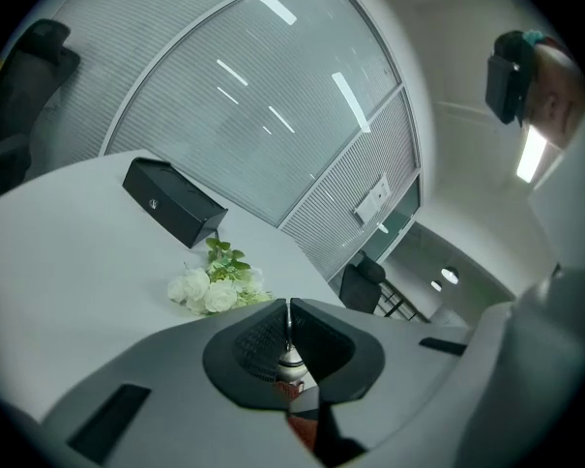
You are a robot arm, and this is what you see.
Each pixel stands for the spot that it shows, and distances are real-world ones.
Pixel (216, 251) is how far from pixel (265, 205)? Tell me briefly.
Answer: Close to 0.639 meters.
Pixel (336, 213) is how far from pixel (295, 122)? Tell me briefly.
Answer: Close to 0.767 meters.
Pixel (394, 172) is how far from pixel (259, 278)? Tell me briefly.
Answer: Close to 1.669 meters.
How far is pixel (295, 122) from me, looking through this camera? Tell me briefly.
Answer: Somewhere near 0.673 meters.
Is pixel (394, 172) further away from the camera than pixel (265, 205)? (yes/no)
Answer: Yes.
